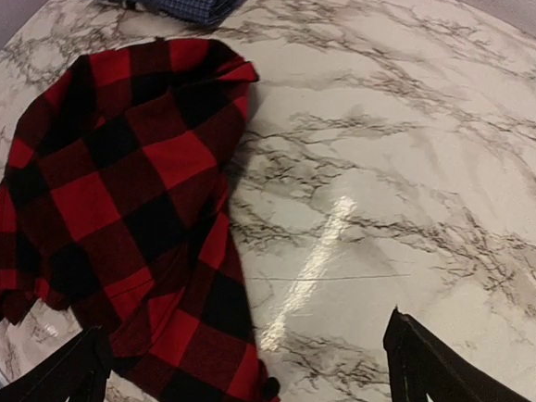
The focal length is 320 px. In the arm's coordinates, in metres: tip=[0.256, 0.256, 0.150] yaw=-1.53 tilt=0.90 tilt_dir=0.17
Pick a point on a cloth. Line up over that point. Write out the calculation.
Cloth: at (111, 223)
Where the gripper would land: (271, 335)
Error right in the picture ≈ -0.103 m
Error up in the picture ≈ 0.073 m
Picture right, in the arm's axes = (cos(yaw), sin(yaw)) = (cos(-1.53), sin(-1.53)) = (0.041, -0.999)
Picture up, in the arm's axes = (-sin(yaw), cos(yaw)) = (0.999, 0.041)
Move = error right × picture right + error up × picture up = -0.103 × (0.041, -0.999) + 0.073 × (0.999, 0.041) = (0.069, 0.106) m
Goal = tip + move = (0.256, 0.256) + (0.069, 0.106) = (0.325, 0.362) m
Length of the move = √(0.069² + 0.106²) = 0.126 m
Lined up to begin with (within 0.02 m)? 0.126 ≥ 0.02, so no
